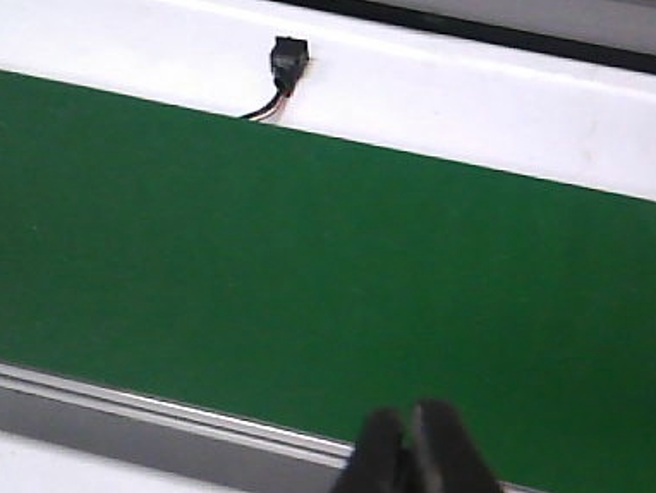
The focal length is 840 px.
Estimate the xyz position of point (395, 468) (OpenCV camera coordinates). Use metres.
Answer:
(0.008, 0.025, 0.094)

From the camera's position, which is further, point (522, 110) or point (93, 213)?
point (522, 110)

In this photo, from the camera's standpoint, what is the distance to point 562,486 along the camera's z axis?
0.283m

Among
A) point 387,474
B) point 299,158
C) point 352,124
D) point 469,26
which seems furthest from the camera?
point 469,26

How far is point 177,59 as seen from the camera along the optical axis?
1.722ft

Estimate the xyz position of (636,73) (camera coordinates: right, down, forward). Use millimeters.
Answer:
(191, -108, 507)

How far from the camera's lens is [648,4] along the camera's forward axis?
0.460 meters

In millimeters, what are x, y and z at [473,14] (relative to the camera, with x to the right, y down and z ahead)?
(90, -145, 520)

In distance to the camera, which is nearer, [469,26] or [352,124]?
[352,124]

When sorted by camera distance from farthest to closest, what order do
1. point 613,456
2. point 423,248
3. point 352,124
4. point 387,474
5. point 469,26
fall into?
point 469,26, point 352,124, point 423,248, point 613,456, point 387,474

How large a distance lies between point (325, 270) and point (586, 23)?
10.28 inches

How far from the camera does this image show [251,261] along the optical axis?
349 millimetres

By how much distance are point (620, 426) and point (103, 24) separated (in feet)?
1.322

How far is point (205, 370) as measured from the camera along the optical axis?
1.052 ft

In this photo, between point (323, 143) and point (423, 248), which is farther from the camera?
point (323, 143)

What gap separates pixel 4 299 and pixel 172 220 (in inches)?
2.78

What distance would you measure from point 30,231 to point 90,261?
1.25 inches

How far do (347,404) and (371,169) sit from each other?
0.115 m

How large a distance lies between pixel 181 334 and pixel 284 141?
0.345 ft

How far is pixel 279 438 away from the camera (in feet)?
1.007

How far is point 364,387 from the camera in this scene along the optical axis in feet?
1.025

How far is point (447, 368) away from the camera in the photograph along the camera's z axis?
314 mm

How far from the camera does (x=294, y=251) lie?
352mm
